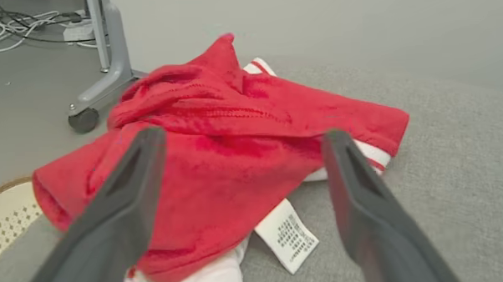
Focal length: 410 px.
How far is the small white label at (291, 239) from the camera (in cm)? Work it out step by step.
Actual size ≈ 3.1 cm
Opposite edges: (269, 213), (306, 257)
Size in the image = √((306 − 269)² + (257 − 213)²) = 57 px
Distance from the camera = focal length × actual size / size in the image = 410 × 3.1 / 57 = 22.3 cm
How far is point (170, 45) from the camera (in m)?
0.905
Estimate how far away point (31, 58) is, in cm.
117.1
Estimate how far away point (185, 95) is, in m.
0.245
